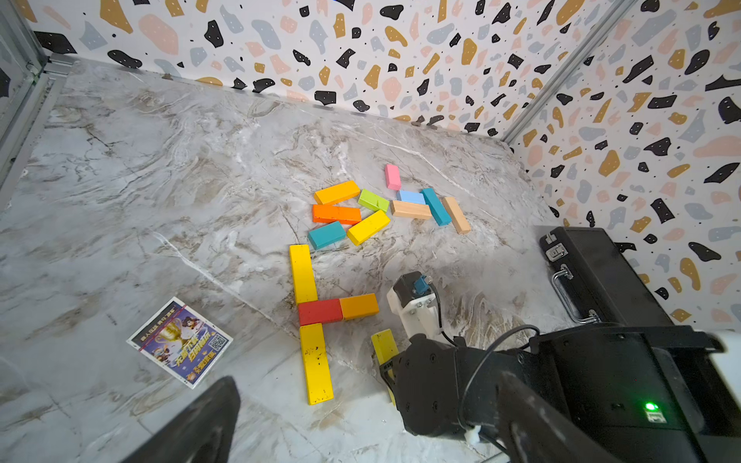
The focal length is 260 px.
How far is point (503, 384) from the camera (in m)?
0.089
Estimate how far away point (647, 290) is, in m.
0.595
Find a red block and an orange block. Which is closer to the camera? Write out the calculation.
Red block: at (320, 311), depth: about 36.9 cm
Orange block: at (328, 214), depth: about 46.0 cm
Comparison: 36.9 < 46.0
Closer: red block
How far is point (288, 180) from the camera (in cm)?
48.5
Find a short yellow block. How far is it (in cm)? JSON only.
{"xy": [376, 220], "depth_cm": 48.8}
